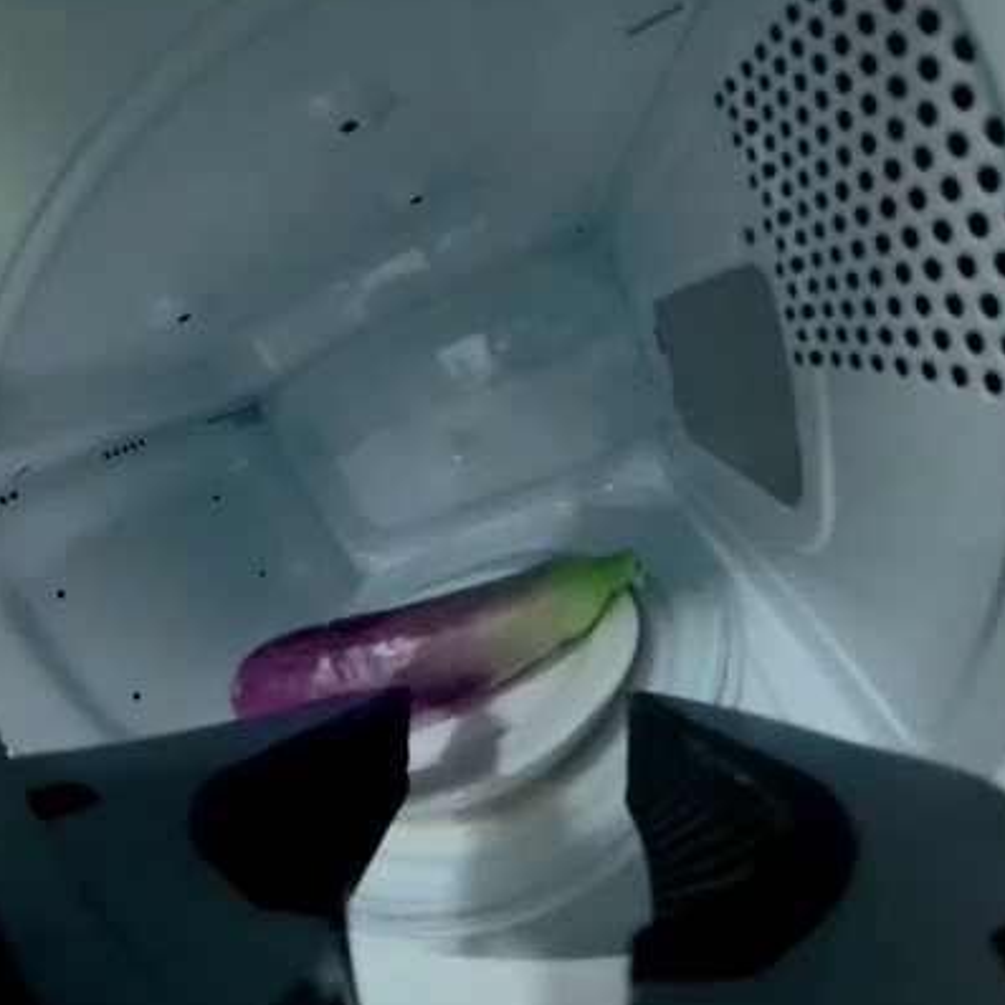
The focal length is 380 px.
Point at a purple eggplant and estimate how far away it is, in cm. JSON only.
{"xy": [424, 644], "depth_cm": 12.2}
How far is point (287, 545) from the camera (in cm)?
24.6
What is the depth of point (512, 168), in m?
0.14
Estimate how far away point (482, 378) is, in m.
0.25
